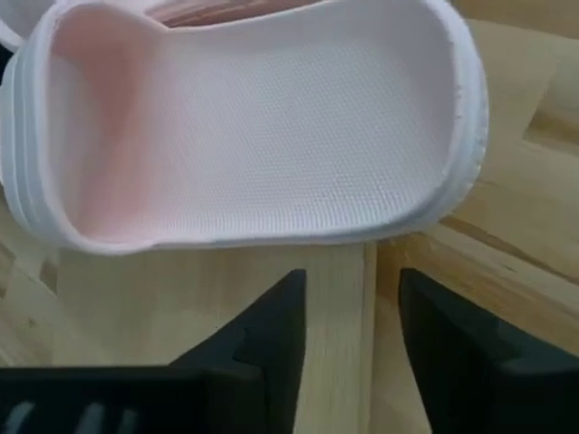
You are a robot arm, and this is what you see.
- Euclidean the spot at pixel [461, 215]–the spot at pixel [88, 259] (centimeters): 20.1
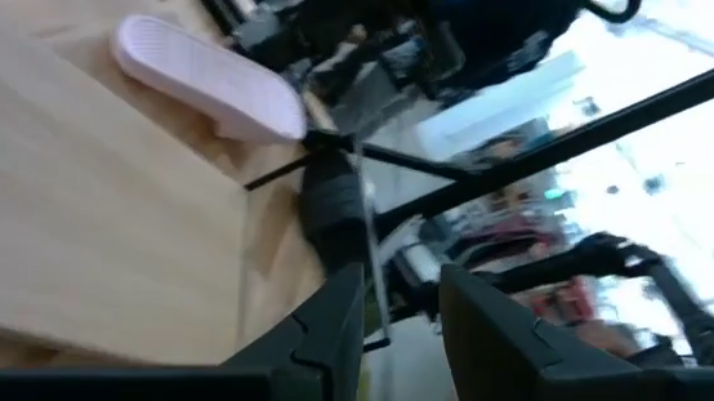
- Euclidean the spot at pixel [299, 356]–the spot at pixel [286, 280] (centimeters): 47.5
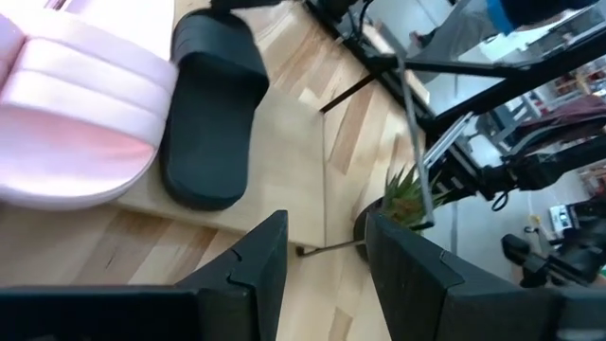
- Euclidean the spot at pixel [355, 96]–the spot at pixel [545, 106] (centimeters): 293.8
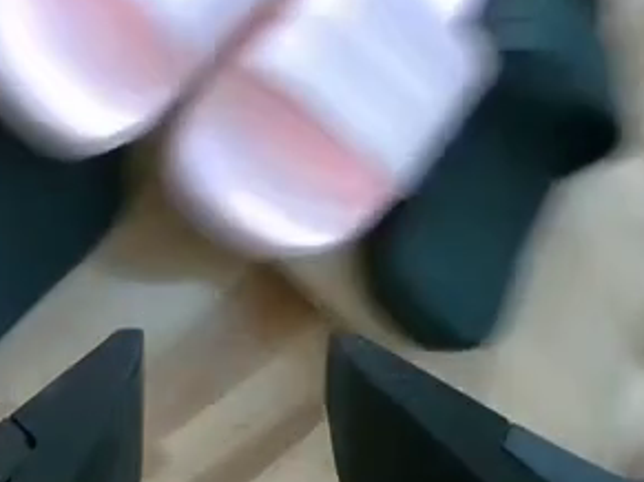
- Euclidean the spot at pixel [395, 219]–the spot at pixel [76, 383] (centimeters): 25.5
